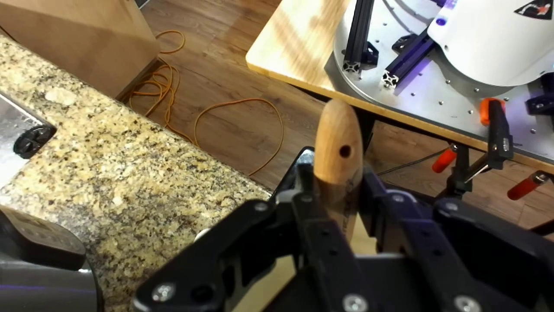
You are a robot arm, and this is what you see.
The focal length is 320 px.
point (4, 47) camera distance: 64 cm.
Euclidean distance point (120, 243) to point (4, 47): 52 cm.
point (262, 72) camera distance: 53 cm.
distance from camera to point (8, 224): 29 cm.
